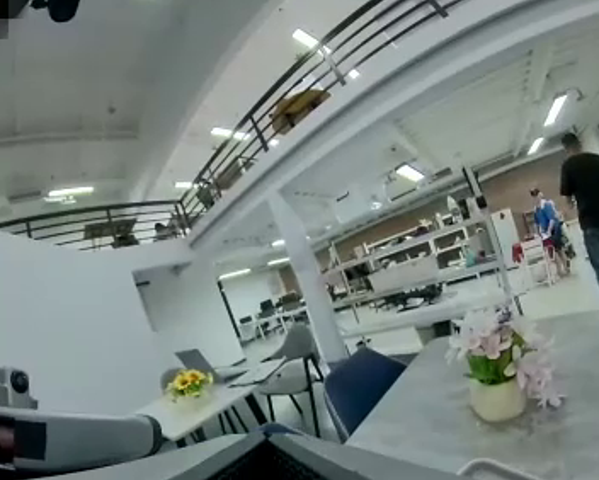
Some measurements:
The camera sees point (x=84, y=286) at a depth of two hundred three centimetres.
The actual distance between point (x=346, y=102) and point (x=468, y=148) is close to three hundred thirty-nine centimetres.
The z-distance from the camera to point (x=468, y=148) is four hundred sixty-one centimetres.
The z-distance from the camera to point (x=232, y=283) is six hundred eighty-three centimetres.
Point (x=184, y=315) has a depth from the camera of five hundred fifteen centimetres.
